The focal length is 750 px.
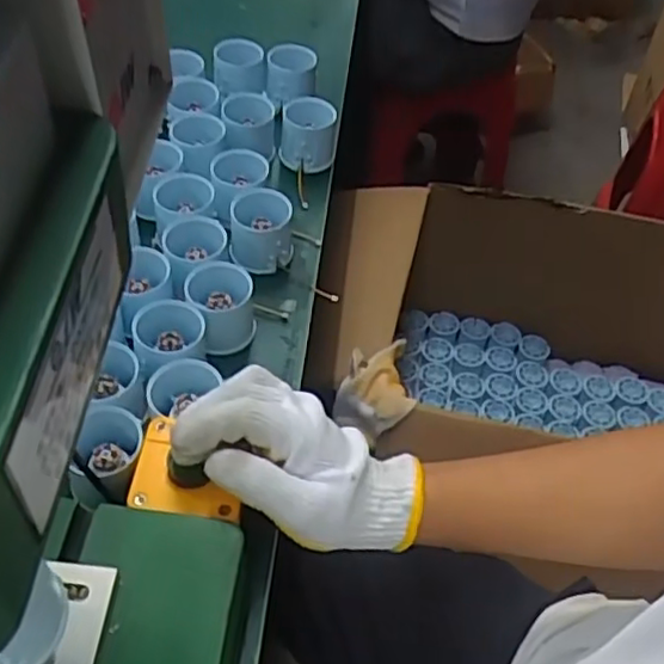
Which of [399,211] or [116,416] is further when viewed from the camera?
[399,211]

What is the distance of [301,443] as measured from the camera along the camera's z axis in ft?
1.439

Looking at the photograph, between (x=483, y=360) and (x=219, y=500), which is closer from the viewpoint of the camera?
(x=219, y=500)

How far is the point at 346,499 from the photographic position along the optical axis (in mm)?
438

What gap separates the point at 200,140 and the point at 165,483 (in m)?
0.363

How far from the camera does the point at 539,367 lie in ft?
4.600

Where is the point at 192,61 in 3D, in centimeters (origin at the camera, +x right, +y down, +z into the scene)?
(-14.4, -27.9, 77.2)

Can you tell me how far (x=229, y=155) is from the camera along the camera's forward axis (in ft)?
2.221

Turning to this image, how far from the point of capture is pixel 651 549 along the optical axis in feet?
1.509

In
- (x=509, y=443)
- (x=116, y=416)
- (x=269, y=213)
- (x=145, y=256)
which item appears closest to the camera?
(x=116, y=416)

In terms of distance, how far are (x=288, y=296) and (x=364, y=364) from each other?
1.091 ft

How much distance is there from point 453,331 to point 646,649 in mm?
1120

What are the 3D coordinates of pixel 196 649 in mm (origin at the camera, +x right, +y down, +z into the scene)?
(-72, 169, 400)

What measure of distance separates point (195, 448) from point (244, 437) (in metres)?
0.028

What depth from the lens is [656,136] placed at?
1558mm

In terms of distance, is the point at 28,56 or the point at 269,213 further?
the point at 269,213

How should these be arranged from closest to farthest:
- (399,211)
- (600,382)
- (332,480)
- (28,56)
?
(28,56)
(332,480)
(399,211)
(600,382)

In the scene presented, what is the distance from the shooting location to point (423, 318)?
4.824 ft

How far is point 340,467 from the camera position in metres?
0.444

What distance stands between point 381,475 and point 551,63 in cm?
206.3

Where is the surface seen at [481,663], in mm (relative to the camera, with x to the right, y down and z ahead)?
(121, 268, 611)

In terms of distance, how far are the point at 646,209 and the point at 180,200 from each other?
3.794 feet

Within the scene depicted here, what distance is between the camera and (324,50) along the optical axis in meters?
1.048
